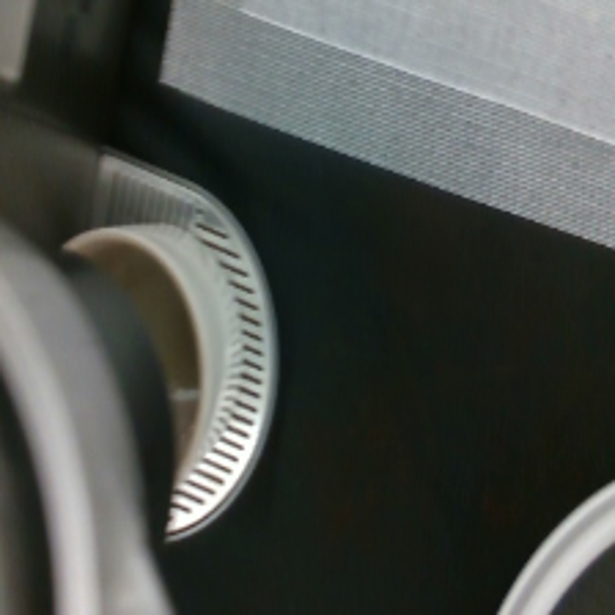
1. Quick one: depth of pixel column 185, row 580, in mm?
437 mm
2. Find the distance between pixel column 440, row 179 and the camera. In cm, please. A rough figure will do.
42 cm
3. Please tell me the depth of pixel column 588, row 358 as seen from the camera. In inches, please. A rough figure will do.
17 in
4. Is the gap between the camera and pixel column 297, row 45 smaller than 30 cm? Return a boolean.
false
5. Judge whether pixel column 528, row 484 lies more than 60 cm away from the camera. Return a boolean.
false
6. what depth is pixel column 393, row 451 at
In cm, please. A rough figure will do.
43 cm
